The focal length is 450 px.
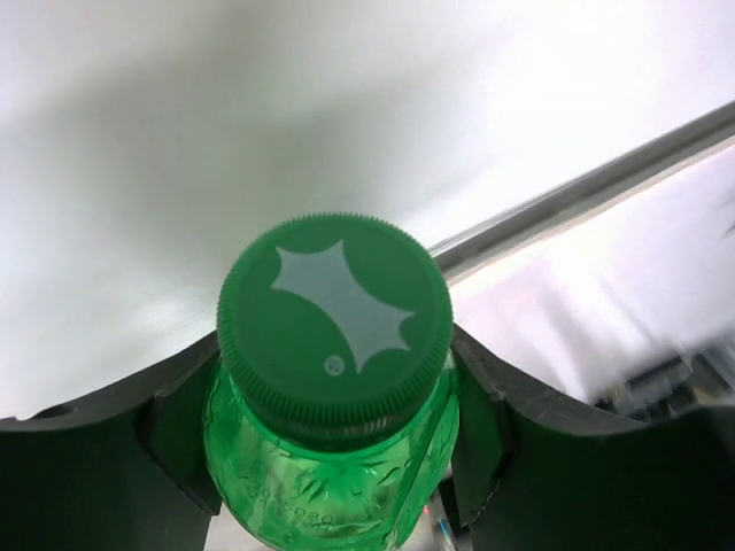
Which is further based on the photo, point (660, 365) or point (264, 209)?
point (660, 365)

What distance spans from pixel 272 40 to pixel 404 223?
0.10 metres

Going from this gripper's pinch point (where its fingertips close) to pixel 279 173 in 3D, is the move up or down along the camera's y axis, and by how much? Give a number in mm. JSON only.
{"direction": "up", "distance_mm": 53}

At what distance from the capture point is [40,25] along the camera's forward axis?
3.97 inches

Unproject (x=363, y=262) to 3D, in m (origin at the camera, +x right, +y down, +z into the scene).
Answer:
(0.001, -0.003, 0.088)

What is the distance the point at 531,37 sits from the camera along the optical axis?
0.488 ft

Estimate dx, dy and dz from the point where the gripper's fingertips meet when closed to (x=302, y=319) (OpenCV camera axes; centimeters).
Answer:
(-0.5, -1.0, -6.8)

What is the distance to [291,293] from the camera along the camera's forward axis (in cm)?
8.4

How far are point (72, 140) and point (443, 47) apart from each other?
11.2 centimetres

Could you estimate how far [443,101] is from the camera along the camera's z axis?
157 mm

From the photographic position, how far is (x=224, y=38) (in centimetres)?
11.6

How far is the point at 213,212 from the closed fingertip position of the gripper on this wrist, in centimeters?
6.2

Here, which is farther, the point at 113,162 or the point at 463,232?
the point at 463,232

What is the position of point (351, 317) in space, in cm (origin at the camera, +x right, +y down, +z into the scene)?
(-0.1, 0.7, 8.3)

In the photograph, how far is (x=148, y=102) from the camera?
0.400 ft

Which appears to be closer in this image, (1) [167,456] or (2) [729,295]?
(1) [167,456]

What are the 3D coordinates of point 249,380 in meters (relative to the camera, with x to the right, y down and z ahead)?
(-0.019, 0.018, 0.079)

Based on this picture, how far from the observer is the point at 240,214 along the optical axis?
6.44 inches

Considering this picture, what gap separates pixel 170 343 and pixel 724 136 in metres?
0.30

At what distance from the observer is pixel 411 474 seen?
101mm

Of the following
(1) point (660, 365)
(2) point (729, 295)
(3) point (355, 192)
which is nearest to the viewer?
(3) point (355, 192)

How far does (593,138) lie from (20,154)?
0.21 metres

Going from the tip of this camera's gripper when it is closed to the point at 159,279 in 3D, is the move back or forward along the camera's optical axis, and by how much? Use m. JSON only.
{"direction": "forward", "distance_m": 0.025}

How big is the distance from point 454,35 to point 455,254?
0.386 ft

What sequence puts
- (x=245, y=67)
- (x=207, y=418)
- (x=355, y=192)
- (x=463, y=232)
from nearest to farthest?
1. (x=207, y=418)
2. (x=245, y=67)
3. (x=355, y=192)
4. (x=463, y=232)

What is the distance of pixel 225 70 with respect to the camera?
12.3 cm

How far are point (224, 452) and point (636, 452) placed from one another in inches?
3.35
